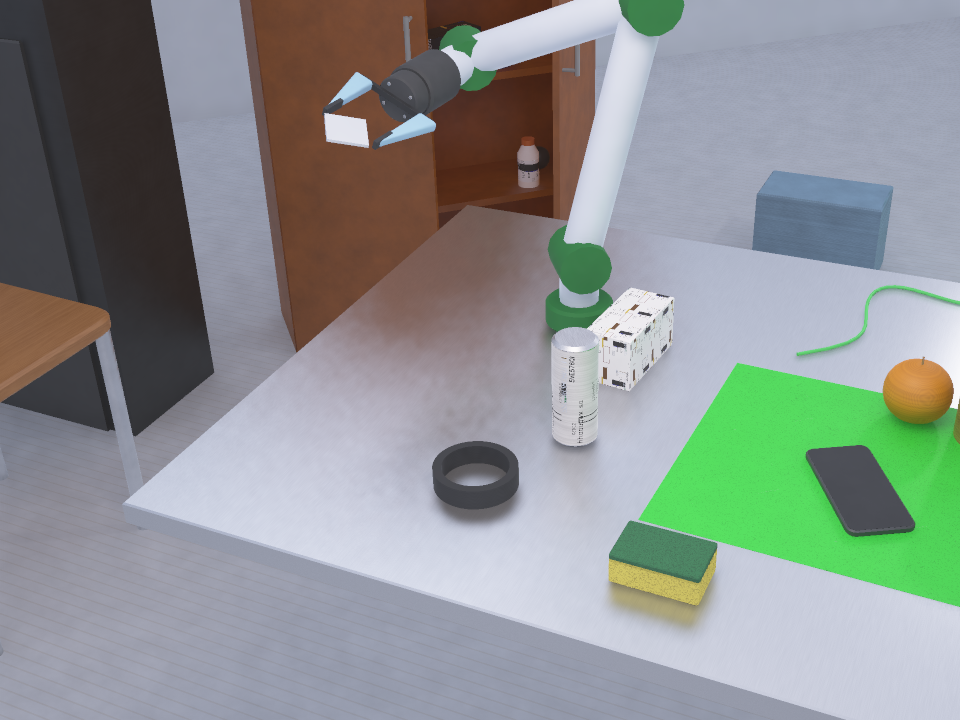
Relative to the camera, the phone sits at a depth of 1.3 m.
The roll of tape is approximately 0.1 m in width.
